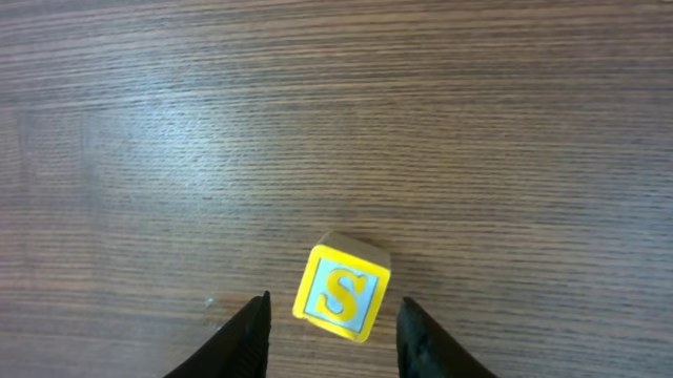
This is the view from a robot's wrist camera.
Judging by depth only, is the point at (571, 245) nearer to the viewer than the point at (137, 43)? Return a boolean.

True

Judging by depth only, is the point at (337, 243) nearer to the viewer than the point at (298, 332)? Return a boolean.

True

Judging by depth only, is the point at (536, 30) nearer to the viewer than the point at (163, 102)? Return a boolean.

True

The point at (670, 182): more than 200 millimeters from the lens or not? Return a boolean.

False

